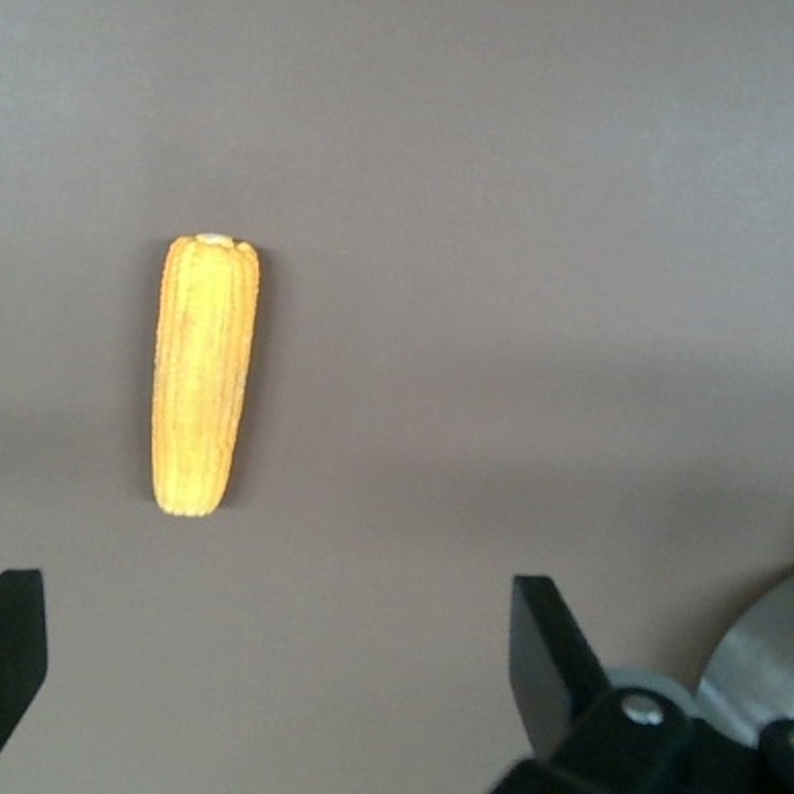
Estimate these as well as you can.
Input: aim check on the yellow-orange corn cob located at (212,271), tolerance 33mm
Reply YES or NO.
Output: NO.
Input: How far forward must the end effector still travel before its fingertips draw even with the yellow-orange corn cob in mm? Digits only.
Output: 254
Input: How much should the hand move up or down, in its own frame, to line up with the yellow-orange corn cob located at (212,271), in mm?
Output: 48 up
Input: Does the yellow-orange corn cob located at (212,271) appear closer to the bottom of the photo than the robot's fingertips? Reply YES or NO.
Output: NO.
